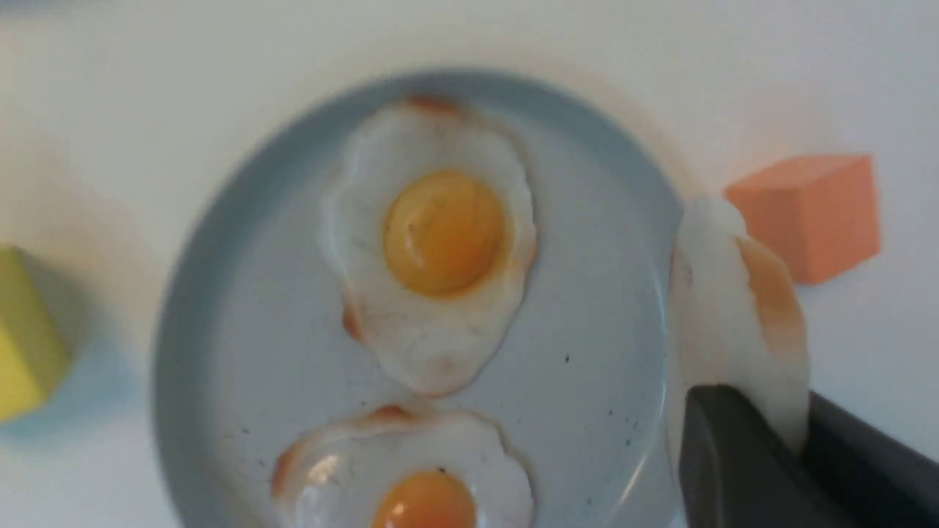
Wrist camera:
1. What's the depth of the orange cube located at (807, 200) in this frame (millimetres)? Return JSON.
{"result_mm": 259}
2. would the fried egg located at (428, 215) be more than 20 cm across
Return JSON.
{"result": false}
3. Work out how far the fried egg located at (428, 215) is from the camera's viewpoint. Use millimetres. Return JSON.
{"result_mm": 233}
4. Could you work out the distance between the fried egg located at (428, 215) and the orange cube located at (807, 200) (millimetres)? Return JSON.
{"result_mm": 147}
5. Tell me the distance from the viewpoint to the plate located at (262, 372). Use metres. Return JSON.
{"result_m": 0.232}
